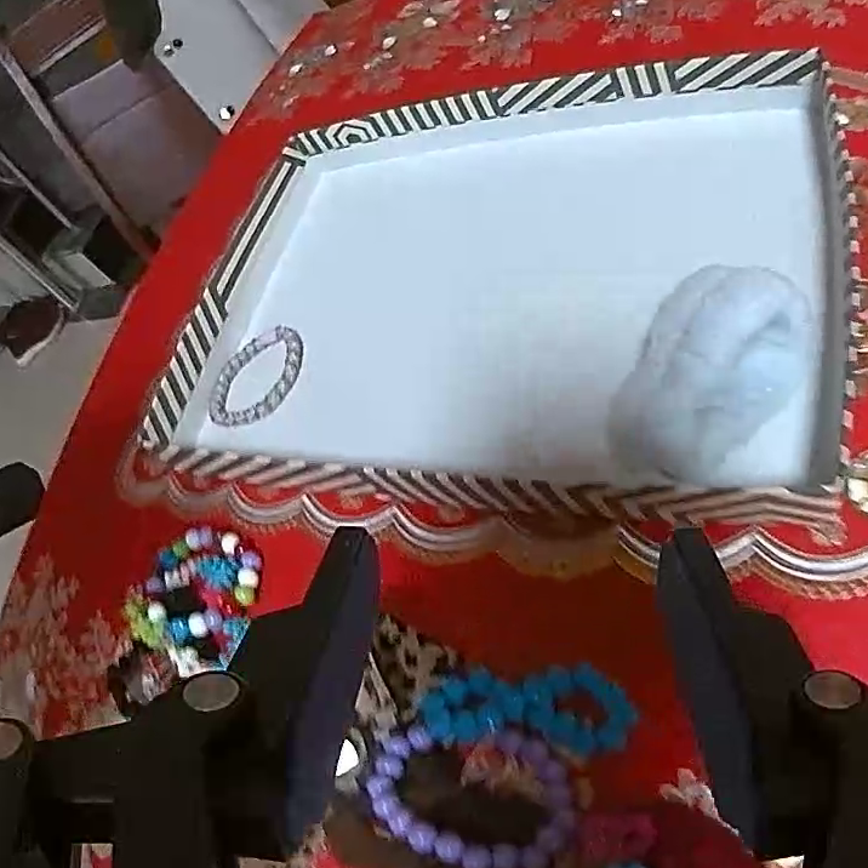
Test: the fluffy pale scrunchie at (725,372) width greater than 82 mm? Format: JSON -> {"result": false}
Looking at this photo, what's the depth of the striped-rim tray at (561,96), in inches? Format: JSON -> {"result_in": 15.2}
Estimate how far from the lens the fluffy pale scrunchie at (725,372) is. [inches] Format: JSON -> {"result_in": 9.6}
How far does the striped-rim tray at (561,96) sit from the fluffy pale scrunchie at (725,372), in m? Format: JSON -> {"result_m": 0.208}
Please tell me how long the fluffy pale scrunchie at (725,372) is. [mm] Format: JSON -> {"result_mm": 91}
